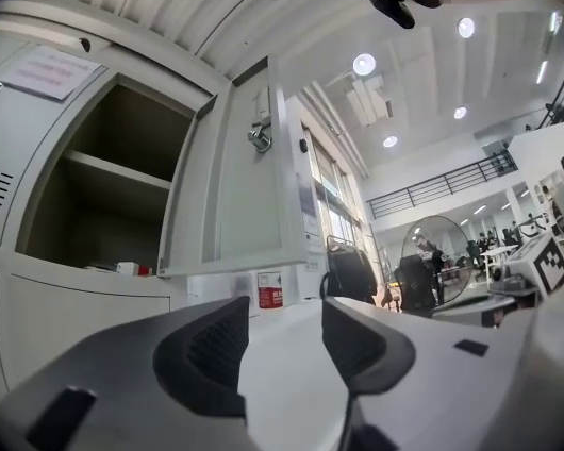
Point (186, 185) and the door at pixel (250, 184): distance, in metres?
0.189 metres.
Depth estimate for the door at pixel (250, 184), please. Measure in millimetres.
169 millimetres.
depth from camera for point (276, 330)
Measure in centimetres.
31.0 centimetres.
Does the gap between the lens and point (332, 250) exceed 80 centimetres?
Yes.
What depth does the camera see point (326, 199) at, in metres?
2.979 metres.
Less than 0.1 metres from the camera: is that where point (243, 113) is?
No.
